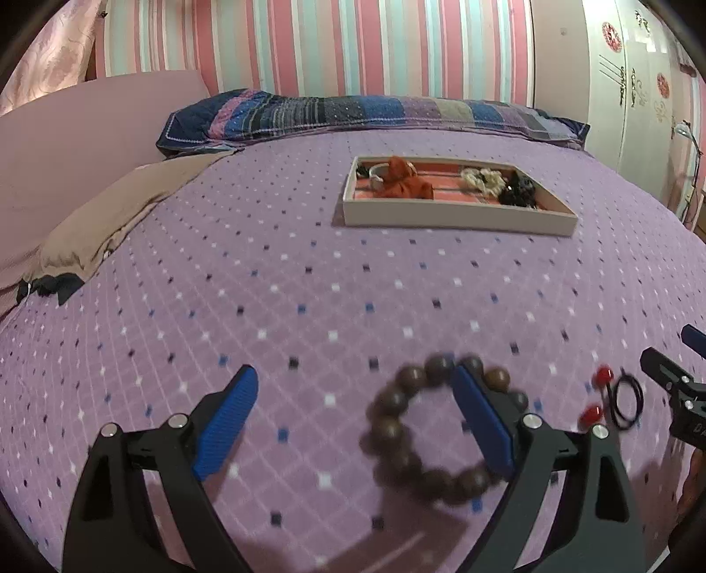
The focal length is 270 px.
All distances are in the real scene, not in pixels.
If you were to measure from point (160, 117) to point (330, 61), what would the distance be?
104.3 cm

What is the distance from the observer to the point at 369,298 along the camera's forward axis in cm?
22.4

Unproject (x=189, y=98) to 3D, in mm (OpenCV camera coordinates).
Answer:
(-945, -1104, 1066)

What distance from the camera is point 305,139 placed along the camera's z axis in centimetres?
87.6

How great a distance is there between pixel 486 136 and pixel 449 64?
86.5cm

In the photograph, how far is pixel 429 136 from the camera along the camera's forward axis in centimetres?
82.4

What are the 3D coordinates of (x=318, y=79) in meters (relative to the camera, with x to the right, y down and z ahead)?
(-0.216, -1.307, 1.316)

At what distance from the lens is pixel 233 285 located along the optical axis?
0.245 m

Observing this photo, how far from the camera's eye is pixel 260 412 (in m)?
0.148

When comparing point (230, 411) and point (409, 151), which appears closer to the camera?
point (230, 411)

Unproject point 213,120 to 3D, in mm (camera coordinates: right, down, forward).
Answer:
(-654, -786, 967)

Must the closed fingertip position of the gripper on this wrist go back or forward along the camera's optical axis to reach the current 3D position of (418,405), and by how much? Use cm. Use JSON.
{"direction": "forward", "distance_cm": 2.1}

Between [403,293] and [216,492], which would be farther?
[403,293]

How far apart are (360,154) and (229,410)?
67.9 cm

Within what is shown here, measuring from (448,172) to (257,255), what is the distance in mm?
408

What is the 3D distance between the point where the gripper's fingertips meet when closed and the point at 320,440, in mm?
55

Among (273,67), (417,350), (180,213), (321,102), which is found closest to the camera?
(417,350)

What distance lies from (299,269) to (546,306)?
236mm

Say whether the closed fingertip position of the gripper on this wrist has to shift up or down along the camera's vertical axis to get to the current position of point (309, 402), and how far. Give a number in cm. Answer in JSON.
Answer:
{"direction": "down", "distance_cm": 3.5}

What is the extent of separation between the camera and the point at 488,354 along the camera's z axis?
17.4 cm

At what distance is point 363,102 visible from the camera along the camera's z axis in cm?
97.2

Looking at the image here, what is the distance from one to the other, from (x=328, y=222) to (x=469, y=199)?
0.738 ft

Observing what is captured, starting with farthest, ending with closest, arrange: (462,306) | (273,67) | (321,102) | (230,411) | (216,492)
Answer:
(273,67), (321,102), (462,306), (216,492), (230,411)

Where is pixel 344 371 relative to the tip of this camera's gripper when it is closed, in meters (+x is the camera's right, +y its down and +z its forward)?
(-0.006, 0.019, 0.042)

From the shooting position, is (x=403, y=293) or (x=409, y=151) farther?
(x=409, y=151)

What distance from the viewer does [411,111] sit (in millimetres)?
950

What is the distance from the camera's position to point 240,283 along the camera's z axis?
24.7 cm
